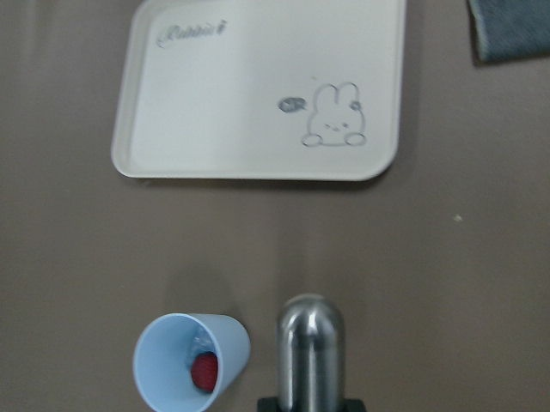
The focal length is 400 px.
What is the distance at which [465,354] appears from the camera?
313 mm

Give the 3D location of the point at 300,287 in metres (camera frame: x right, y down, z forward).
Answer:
(0.022, 0.076, 0.365)

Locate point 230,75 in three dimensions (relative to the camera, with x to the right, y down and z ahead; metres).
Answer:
(-0.048, -0.138, 0.423)

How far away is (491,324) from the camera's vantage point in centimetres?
31.1

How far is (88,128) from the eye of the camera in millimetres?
479

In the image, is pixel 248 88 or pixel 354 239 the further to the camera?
pixel 248 88

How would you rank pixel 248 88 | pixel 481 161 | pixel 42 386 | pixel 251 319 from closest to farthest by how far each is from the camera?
pixel 481 161 < pixel 251 319 < pixel 248 88 < pixel 42 386

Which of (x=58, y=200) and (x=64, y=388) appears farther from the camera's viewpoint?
(x=58, y=200)

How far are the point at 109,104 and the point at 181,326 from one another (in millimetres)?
287

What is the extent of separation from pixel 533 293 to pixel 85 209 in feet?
1.481

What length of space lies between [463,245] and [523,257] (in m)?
0.044

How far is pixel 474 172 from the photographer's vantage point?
1.088ft

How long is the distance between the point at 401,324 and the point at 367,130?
0.565ft

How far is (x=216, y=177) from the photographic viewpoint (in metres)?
0.400

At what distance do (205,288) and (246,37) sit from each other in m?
0.267

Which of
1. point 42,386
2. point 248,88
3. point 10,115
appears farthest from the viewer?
point 10,115

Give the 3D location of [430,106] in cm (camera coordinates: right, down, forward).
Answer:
(13.7, -8.8, 35.2)

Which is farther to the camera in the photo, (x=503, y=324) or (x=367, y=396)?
(x=367, y=396)

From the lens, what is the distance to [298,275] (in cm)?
36.7

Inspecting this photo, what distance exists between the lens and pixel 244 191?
0.398 metres

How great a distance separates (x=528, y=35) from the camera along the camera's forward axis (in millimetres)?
324

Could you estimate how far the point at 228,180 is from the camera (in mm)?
406

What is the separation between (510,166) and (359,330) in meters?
0.184
